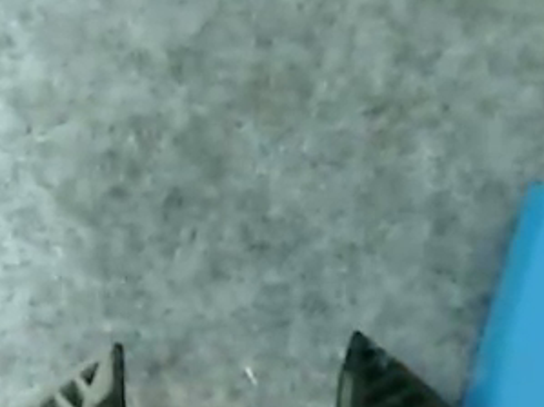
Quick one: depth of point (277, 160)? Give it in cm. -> 12.1cm.
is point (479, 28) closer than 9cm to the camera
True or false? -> False.
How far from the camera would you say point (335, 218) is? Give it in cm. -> 12.4cm.
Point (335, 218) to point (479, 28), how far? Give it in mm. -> 33mm.
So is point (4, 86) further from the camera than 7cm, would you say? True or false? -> True.
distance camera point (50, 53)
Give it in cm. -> 11.3cm.
